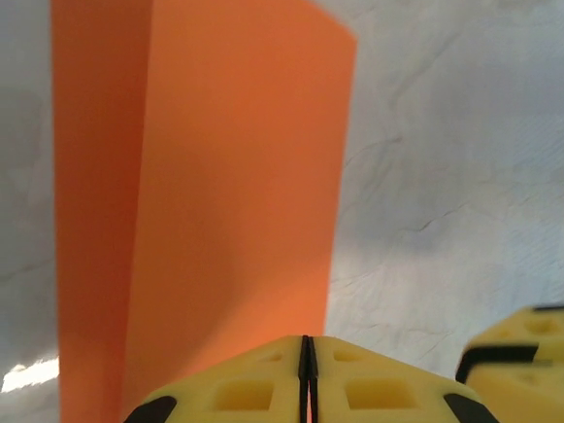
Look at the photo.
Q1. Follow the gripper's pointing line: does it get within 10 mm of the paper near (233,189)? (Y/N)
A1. N

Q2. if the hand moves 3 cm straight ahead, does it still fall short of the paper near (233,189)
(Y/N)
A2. Y

